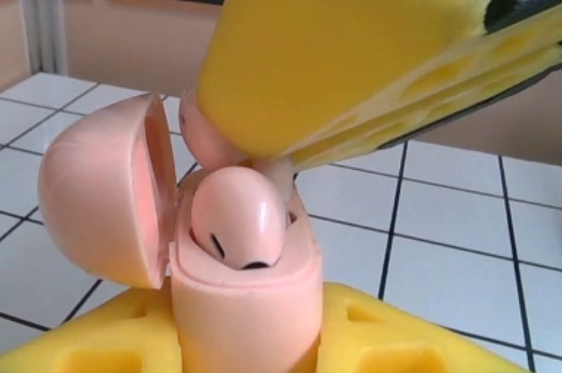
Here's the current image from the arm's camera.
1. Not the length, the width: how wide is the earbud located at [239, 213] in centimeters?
1.2 centimetres.
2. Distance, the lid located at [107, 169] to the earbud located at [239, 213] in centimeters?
1.7 centimetres.
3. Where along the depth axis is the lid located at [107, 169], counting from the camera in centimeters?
7.2 centimetres.
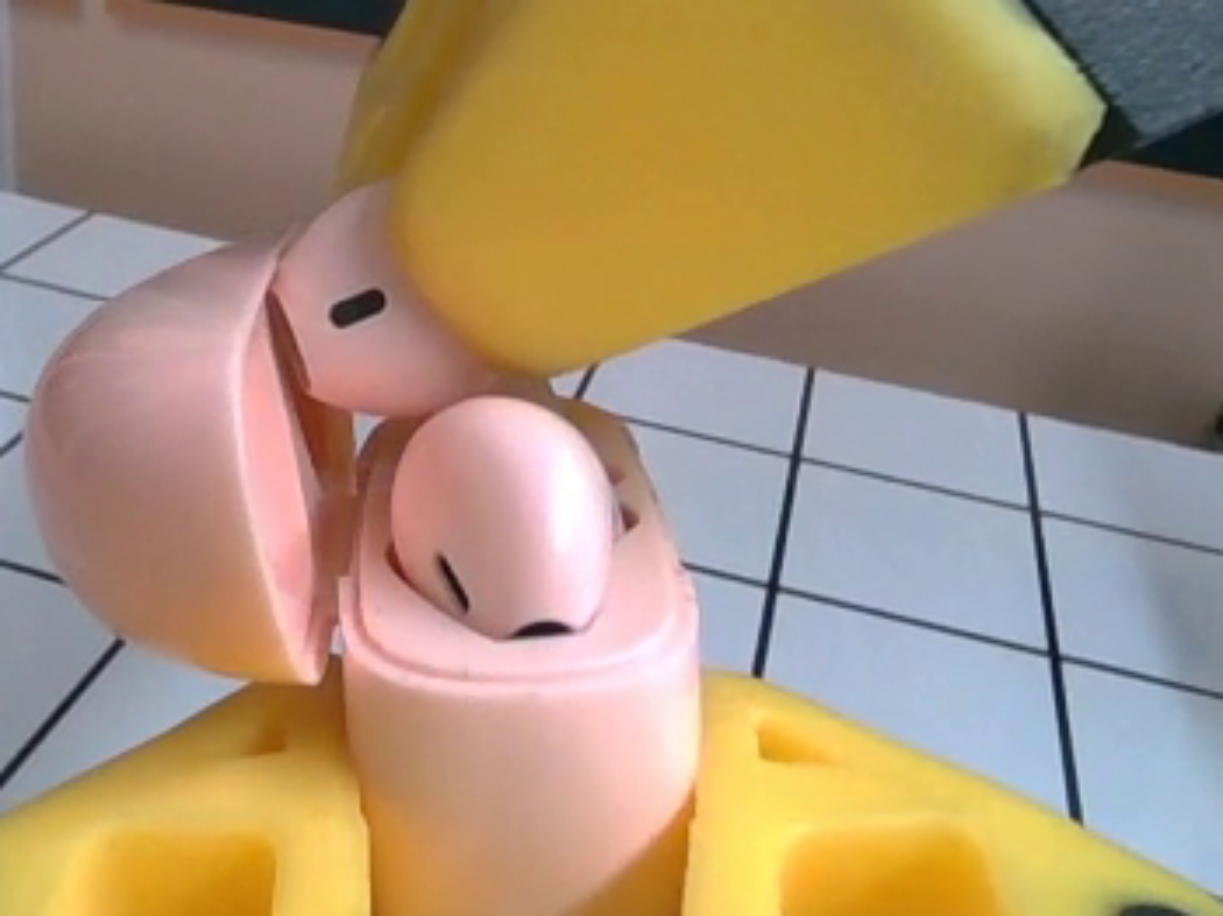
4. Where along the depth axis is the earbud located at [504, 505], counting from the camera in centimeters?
7.6 centimetres.
